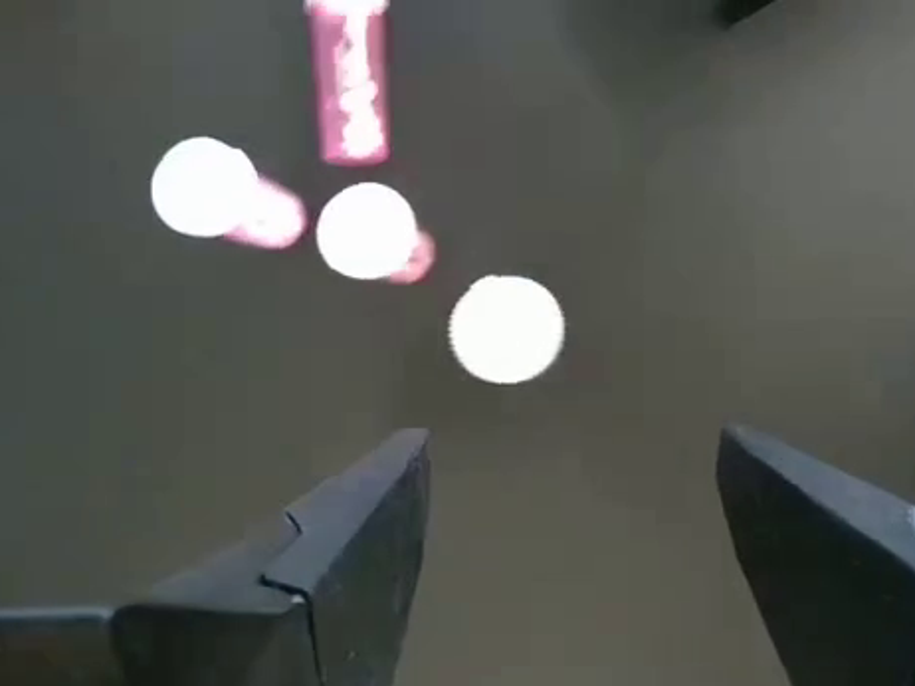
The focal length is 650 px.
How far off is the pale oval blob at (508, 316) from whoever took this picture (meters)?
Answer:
0.189
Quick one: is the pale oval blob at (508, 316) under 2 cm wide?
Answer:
no
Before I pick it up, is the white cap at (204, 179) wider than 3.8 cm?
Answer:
no
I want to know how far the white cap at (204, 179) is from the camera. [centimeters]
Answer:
18.3
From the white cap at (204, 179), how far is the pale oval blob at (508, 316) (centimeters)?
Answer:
9.5
